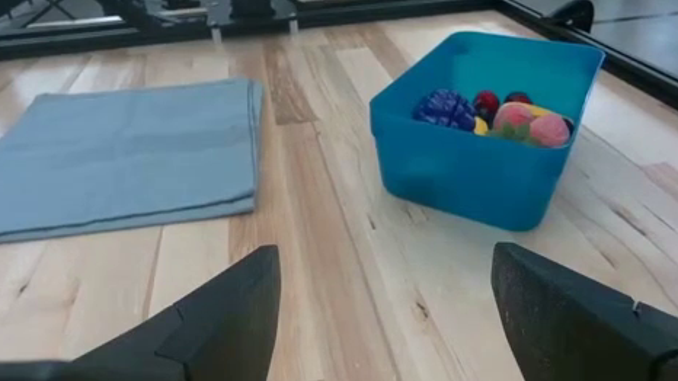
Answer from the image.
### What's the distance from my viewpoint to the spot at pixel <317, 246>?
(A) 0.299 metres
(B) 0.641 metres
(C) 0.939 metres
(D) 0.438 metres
(A)

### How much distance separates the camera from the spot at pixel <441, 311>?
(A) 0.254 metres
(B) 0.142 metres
(A)

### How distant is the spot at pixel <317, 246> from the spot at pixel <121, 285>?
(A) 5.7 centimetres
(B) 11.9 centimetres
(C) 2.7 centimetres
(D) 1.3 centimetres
(B)

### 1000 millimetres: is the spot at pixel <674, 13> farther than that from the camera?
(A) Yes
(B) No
(A)

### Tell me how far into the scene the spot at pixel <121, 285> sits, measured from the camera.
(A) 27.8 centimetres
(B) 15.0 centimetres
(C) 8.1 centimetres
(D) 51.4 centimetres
(A)

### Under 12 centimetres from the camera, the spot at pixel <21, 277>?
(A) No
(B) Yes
(A)

